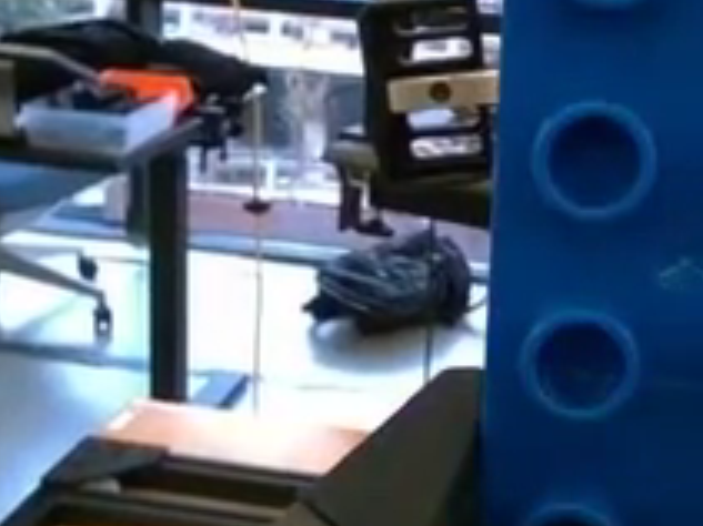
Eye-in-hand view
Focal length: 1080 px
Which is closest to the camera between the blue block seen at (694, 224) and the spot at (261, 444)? the blue block seen at (694, 224)
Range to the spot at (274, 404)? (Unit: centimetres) 260.5 centimetres
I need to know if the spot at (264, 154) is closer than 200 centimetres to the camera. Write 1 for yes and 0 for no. 0
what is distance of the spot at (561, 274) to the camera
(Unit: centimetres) 8.5 centimetres
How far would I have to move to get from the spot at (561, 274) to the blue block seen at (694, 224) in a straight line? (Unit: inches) 0.4 inches
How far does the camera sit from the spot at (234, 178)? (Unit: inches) 138.1 inches
